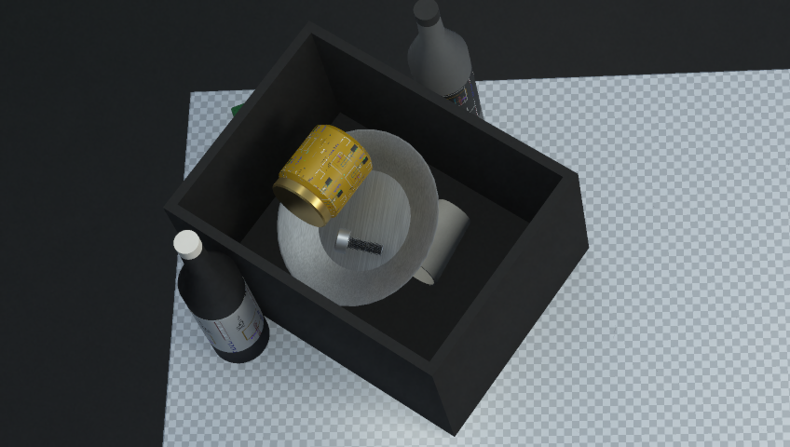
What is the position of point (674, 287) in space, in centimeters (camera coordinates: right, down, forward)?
(34.9, 8.0, 265.4)

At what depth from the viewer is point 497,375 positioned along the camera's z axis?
2634mm

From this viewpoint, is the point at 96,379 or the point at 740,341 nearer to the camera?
the point at 740,341

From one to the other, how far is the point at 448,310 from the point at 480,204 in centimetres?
15.1

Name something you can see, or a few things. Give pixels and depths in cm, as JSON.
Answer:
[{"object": "jar", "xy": [322, 175], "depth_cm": 255.8}, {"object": "bolt", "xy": [349, 242], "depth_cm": 260.4}]

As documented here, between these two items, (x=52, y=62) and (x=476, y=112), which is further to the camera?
(x=52, y=62)

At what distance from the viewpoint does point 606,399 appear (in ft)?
8.55

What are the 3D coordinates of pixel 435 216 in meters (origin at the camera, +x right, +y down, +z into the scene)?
(0.049, -0.008, 2.571)

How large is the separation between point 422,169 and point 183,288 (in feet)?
1.07

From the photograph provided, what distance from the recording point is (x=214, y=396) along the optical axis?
105.59 inches

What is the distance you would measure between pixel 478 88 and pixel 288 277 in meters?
0.46

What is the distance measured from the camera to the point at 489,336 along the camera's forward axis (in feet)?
8.28

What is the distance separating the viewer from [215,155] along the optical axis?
2572 millimetres

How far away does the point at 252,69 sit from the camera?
3.69m

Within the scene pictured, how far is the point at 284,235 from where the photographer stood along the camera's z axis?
8.727 ft

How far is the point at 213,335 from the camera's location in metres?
2.61

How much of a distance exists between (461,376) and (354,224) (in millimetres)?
256

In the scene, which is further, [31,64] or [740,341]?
[31,64]
